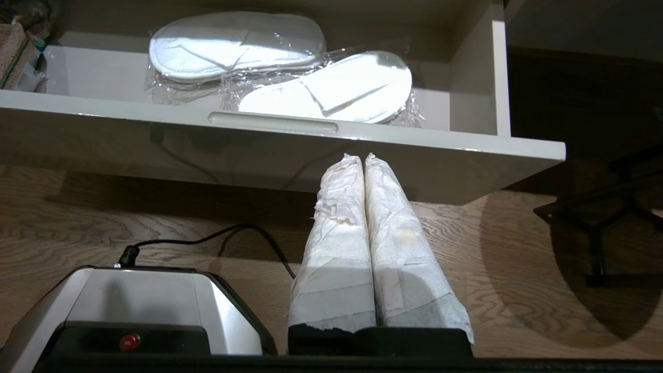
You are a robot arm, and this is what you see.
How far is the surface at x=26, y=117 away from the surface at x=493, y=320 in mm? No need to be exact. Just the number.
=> 970
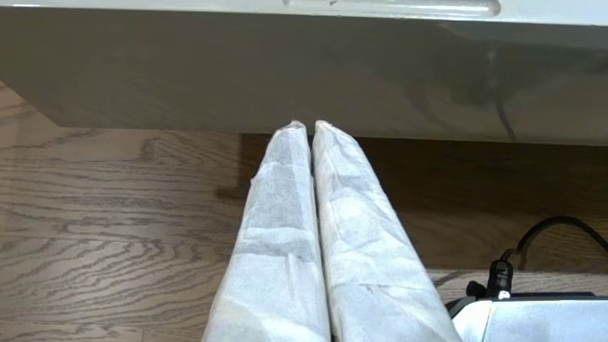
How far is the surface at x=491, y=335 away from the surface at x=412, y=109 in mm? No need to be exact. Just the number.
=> 312
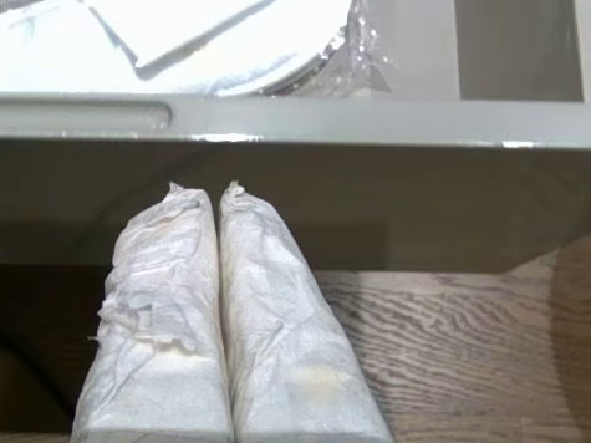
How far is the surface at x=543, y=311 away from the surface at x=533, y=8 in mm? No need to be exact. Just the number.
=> 562
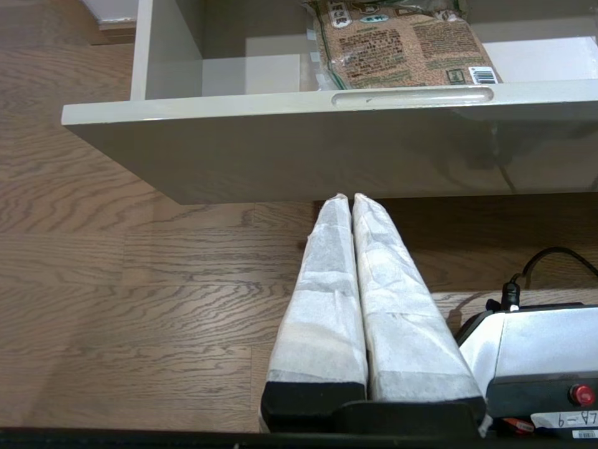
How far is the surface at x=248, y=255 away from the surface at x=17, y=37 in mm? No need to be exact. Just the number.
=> 904
